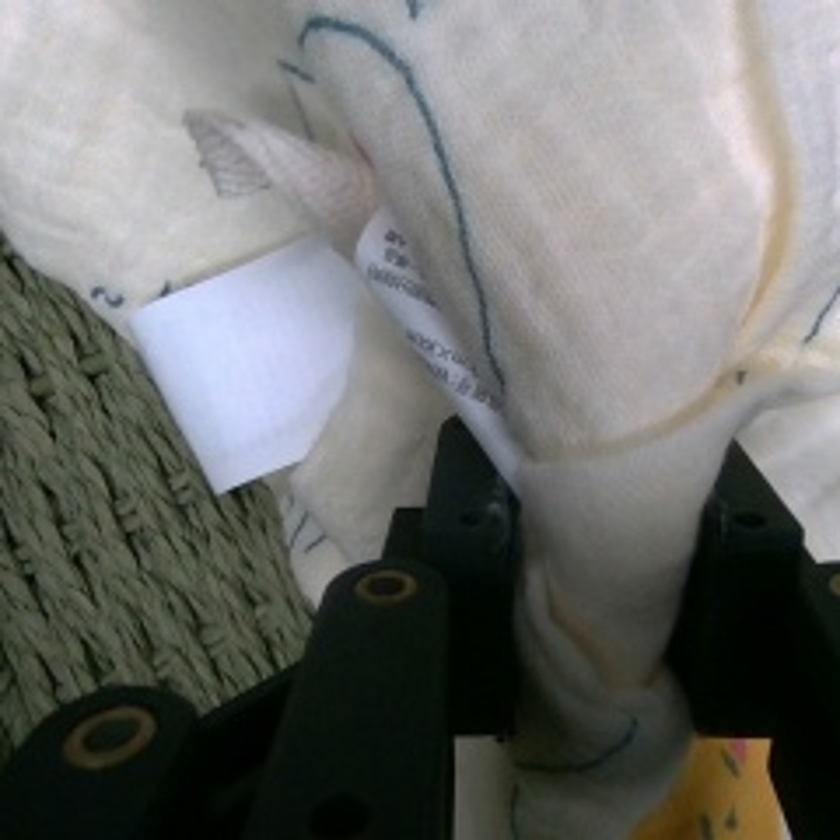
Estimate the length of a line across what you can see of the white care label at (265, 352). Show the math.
True span ≈ 2.4 cm
Edges: (226, 273), (310, 442)
Apparent span = sqrt((310 - 226)^2 + (442 - 273)^2) = 189 px
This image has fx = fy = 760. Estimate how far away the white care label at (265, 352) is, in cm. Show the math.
Distance = focal length * true span / apparent span = 760 * 2.4 / 189 = 9.7 cm
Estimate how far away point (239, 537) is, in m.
0.135
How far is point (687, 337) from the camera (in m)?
0.074
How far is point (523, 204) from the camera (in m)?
0.069
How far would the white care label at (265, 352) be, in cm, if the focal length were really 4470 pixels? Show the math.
Distance = focal length * true span / apparent span = 4470 * 2.4 / 189 = 56.8 cm
